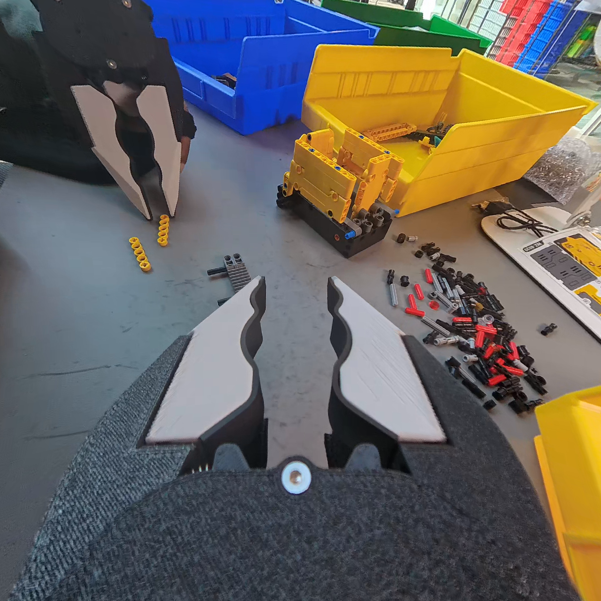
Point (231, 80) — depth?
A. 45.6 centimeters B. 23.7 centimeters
A.
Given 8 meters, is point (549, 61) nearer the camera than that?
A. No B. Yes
B.
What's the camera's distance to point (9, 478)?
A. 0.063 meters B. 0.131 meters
B.
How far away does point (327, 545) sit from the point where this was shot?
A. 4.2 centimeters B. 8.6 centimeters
A.
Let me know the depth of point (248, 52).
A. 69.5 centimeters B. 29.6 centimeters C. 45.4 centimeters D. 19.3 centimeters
B.
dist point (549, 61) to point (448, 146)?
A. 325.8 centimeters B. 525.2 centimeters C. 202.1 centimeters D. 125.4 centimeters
B.
